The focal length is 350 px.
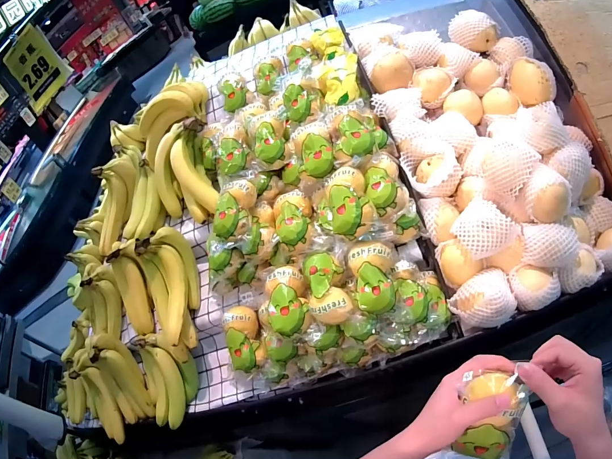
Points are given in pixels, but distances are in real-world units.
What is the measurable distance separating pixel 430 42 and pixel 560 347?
64.8cm

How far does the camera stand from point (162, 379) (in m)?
0.702

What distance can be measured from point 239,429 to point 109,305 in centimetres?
49.9

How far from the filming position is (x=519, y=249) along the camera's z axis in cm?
52.6

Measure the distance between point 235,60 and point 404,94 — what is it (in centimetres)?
53.9

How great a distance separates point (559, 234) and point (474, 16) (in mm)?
520

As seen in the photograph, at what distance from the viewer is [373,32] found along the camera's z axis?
699 millimetres

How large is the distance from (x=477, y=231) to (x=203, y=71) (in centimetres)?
91.0

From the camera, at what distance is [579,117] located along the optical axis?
1.754 feet

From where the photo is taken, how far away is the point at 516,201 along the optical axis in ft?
1.789

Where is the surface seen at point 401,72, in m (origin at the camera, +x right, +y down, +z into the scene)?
(0.182, -0.329, 0.657)

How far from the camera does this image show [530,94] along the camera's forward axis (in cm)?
57.2

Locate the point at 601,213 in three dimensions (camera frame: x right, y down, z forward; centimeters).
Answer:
(54.8, -4.4, 48.8)

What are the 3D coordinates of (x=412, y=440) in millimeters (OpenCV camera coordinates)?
(104, 226, 313)

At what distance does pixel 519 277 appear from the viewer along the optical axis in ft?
1.675

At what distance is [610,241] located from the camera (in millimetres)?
458

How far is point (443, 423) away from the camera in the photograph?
0.970 feet
